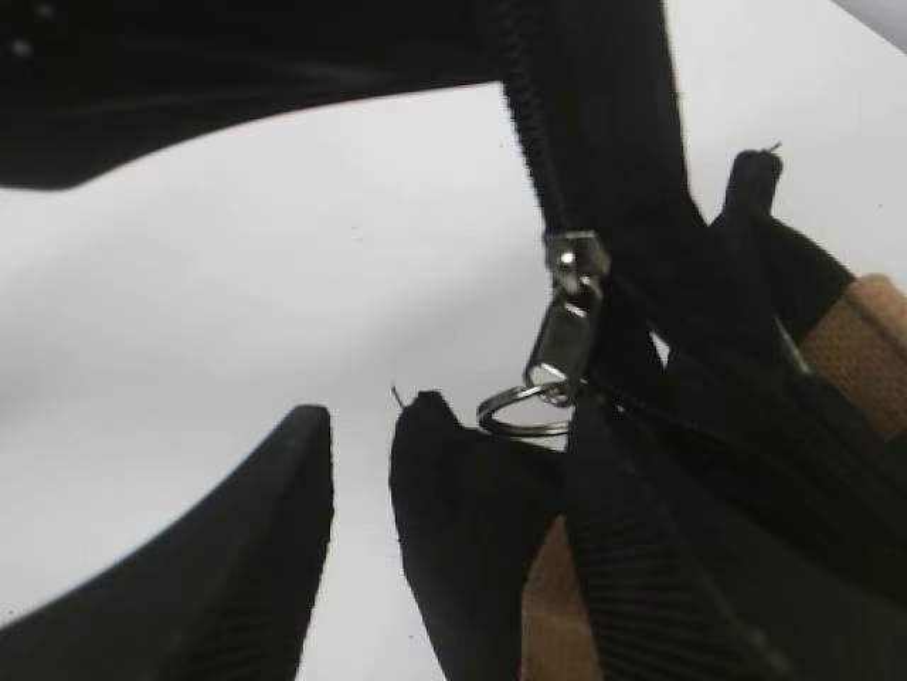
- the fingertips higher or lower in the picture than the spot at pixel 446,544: Higher
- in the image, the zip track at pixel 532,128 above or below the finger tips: Above
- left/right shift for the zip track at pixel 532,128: Right 12 mm
